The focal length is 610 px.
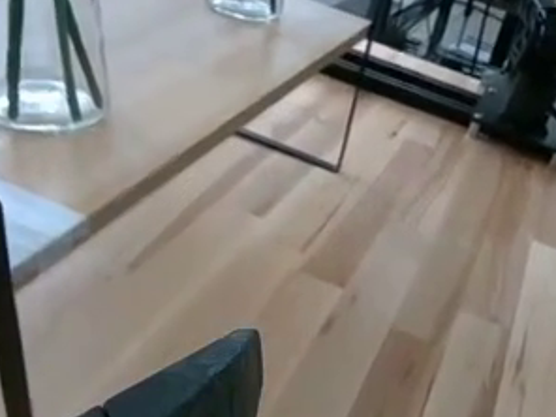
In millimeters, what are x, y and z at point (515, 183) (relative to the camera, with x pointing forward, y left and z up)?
(642, -261, 29)

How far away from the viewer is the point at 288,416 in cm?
36.0

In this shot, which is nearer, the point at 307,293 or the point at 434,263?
the point at 307,293

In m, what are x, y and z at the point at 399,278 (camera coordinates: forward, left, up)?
(0.480, -0.097, -0.057)

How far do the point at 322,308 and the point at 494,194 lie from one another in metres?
0.277

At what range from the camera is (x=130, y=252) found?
18.43 inches

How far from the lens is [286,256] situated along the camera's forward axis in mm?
486

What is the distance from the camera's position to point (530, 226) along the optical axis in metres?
0.573

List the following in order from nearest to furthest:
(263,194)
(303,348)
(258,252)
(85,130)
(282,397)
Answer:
1. (85,130)
2. (282,397)
3. (303,348)
4. (258,252)
5. (263,194)

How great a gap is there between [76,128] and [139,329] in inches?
5.96

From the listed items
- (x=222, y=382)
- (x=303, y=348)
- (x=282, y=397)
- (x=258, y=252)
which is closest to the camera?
(x=222, y=382)

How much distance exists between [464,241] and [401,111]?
262 millimetres

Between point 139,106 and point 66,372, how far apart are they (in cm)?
16.0

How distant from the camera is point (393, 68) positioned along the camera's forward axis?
81.4 cm

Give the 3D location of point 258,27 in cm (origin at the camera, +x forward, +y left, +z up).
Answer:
(46.7, 1.2, 13.2)

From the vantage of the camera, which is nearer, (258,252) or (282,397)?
(282,397)

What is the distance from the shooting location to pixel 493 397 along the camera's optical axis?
0.386m

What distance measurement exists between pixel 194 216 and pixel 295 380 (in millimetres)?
181

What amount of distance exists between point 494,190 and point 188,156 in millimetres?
407

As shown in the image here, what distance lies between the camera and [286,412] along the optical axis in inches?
14.27

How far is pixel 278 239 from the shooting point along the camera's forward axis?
0.503 meters

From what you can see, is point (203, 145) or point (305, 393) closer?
point (203, 145)

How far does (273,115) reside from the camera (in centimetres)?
68.7
